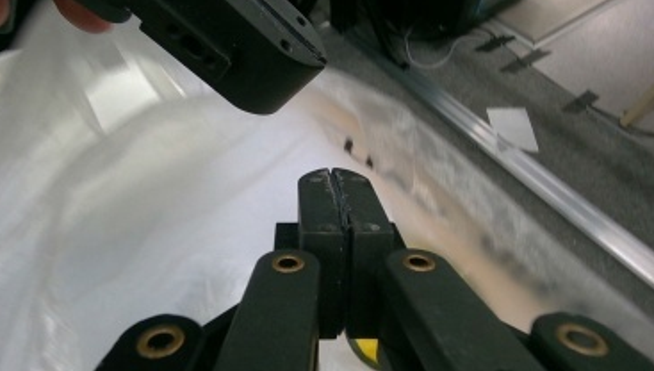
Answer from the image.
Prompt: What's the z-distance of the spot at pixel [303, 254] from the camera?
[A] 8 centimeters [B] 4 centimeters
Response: A

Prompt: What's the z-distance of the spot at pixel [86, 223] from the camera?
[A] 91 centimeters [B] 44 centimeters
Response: B

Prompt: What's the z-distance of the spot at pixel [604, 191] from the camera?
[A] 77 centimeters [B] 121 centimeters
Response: B

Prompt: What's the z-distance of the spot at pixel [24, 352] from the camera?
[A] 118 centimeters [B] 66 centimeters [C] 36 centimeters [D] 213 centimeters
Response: C

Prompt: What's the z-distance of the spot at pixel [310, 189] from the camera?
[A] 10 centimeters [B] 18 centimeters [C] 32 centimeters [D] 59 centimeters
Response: A

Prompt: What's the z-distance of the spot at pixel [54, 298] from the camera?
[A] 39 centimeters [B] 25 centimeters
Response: A

